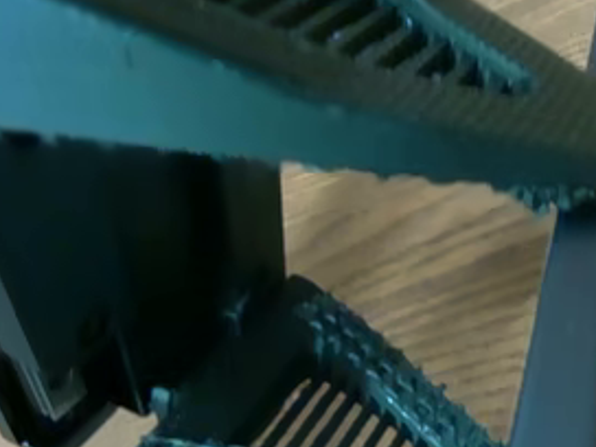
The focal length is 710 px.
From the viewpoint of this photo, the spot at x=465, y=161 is 7.7 cm away.
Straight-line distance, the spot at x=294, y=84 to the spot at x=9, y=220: 5.2 cm.
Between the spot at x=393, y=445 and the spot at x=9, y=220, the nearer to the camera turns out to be the spot at x=9, y=220.
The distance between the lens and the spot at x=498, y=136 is 7.6 cm.
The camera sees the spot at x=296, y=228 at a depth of 38.1 cm.
